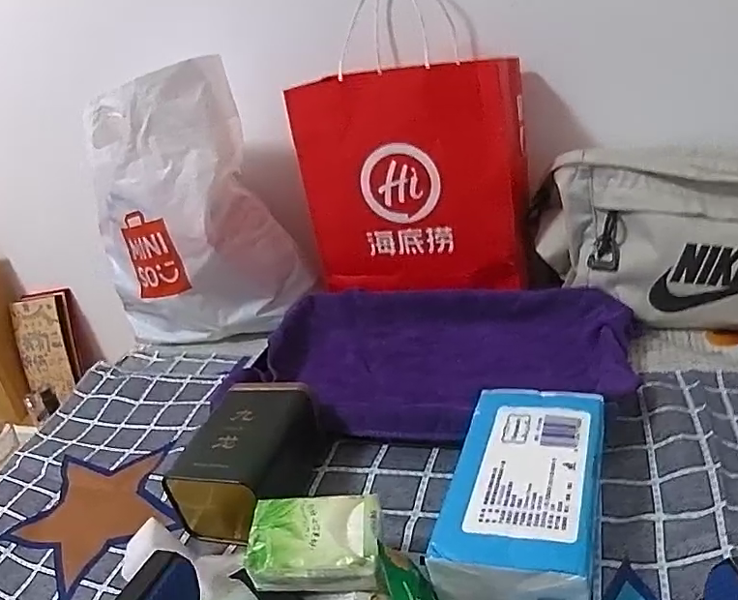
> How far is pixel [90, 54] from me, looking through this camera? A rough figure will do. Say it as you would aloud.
thirty inches
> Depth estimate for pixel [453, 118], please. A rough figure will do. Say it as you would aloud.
twenty-two inches
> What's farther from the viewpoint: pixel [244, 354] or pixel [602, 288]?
pixel [244, 354]
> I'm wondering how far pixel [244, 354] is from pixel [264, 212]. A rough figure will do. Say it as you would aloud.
six inches
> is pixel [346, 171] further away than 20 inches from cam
yes
